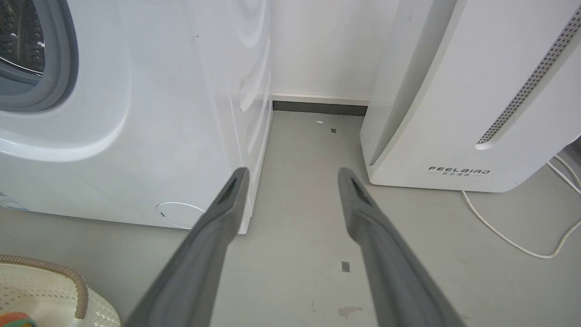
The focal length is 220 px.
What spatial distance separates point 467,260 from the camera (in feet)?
1.578

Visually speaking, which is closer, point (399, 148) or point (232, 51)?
point (232, 51)

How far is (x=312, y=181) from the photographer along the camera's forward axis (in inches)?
24.69

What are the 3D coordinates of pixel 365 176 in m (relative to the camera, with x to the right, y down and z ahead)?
(0.214, 0.044, 0.637)

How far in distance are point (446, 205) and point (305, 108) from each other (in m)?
0.549

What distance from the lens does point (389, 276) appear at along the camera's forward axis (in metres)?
0.064

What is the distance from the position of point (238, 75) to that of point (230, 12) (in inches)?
3.14

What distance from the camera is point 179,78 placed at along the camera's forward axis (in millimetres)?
223

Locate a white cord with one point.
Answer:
[499, 236]

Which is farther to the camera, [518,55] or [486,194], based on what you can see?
[486,194]

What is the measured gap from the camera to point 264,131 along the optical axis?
65.3 cm

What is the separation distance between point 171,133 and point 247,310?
347 millimetres

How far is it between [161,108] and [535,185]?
3.108 ft

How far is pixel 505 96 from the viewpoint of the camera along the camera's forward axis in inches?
14.51

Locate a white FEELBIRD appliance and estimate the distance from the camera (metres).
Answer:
(453,114), 0.406 metres

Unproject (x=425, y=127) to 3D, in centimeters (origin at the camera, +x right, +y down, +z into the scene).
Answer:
(26.4, -6.5, 43.5)

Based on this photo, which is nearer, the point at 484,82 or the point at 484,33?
the point at 484,33

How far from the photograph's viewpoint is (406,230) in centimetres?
52.8

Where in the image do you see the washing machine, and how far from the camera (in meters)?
(136, 136), 0.285 meters

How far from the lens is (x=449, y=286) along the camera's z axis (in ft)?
1.458
